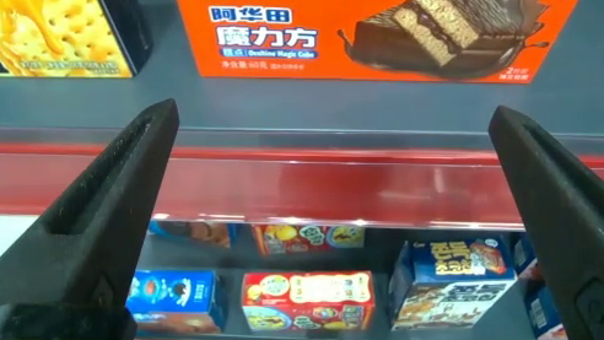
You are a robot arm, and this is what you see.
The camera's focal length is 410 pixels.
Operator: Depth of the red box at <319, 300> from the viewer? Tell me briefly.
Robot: Looking through the camera, the red box at <319, 300> is about 45.1 centimetres away.
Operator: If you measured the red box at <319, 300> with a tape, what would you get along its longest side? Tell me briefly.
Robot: Judging from the image, the red box at <319, 300> is about 14.7 centimetres long.
